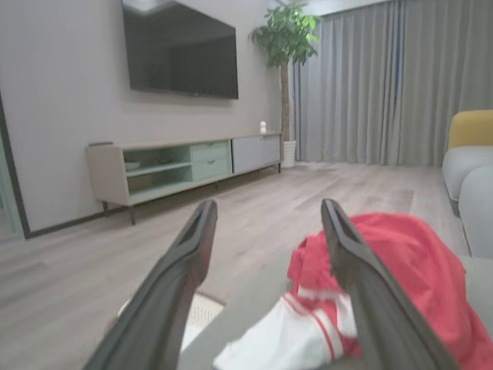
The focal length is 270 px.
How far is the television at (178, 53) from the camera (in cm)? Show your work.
Real span ≈ 72.9 cm
Opposite edges: (175, 92), (182, 4)
Span in pixels = √((182 − 175)² + (92 − 4)²) = 88 px
Depth = focal length × real span ÷ span in pixels = 270 × 72.9 ÷ 88 = 223.7 cm
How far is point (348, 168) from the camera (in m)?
3.425
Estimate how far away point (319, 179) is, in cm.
283.4
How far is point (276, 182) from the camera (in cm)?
274.9
